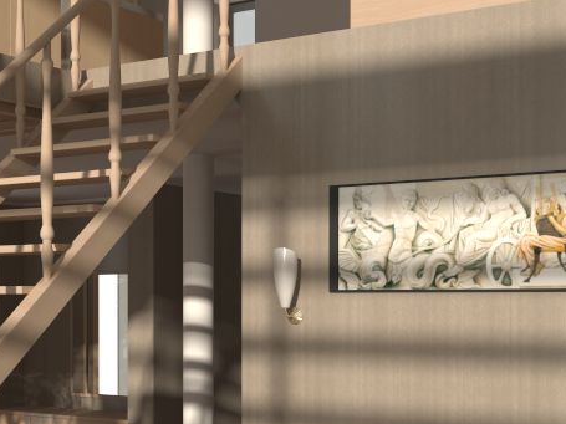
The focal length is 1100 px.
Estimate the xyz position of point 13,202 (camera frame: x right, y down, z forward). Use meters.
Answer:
(-2.56, -0.10, 10.35)

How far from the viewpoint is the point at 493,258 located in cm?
472

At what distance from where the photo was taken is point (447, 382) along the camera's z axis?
479cm

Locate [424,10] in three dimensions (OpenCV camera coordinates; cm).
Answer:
(63, -90, 519)

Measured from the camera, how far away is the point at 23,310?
4034 mm

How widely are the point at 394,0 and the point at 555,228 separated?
1.36 metres

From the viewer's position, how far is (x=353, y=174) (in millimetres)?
5090

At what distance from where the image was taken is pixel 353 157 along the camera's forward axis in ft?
16.7

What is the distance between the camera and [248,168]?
5.37m

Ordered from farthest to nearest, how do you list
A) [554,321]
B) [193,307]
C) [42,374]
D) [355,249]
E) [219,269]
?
[42,374], [219,269], [193,307], [355,249], [554,321]

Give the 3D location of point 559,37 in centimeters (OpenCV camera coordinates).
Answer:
(110, -69, 468)

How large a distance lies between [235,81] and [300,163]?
1.72 feet

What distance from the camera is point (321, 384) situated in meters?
5.09

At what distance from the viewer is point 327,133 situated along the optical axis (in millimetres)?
5168

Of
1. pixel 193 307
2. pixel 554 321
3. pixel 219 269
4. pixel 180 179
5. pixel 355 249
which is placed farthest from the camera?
pixel 219 269

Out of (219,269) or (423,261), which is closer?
(423,261)

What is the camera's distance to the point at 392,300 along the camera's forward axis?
495 centimetres

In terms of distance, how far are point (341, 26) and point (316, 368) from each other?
4762mm

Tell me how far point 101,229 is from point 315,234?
1151 mm

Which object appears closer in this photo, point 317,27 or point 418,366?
point 418,366

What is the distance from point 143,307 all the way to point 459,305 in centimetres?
407

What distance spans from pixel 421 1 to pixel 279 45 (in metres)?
0.67

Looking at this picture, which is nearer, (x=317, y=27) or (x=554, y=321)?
(x=554, y=321)
